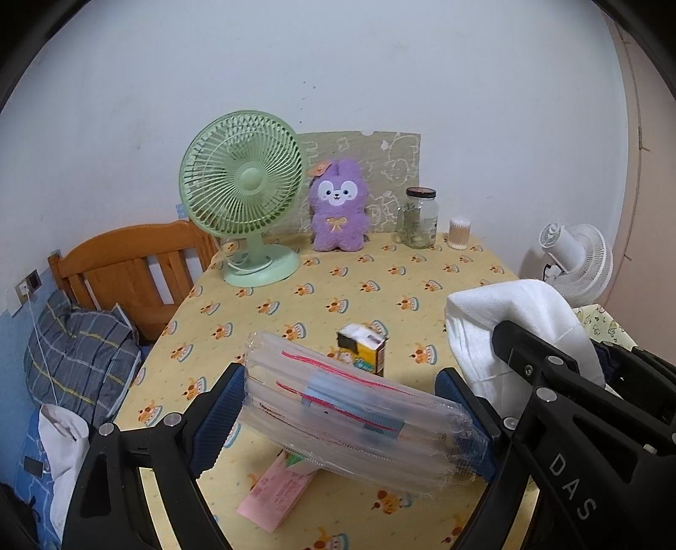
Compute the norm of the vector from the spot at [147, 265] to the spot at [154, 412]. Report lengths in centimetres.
64.4 centimeters
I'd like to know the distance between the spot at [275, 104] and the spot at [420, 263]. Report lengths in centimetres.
51.8 centimeters
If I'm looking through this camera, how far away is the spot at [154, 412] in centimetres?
24.3 centimeters
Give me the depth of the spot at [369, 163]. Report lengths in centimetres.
59.5 centimeters
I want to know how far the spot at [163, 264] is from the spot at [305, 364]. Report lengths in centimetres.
79.9 centimeters
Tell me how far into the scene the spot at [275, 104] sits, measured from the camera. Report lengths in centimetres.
49.4 centimeters
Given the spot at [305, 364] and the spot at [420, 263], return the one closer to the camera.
The spot at [305, 364]
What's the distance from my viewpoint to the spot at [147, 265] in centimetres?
68.1 centimeters
